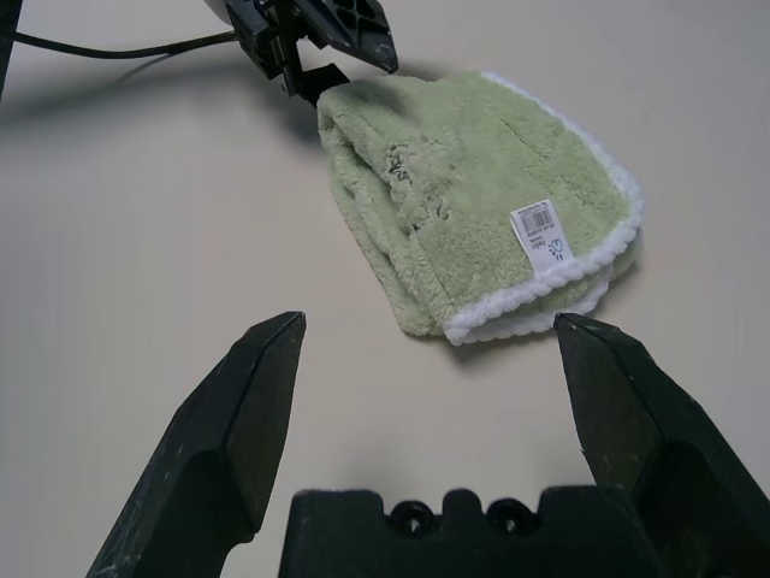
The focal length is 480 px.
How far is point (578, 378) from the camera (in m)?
0.106
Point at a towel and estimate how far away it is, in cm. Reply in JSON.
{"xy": [493, 217], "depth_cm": 21.6}
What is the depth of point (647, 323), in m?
0.235
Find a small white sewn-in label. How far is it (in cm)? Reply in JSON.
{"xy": [535, 223], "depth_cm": 21.6}
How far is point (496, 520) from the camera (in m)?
0.063
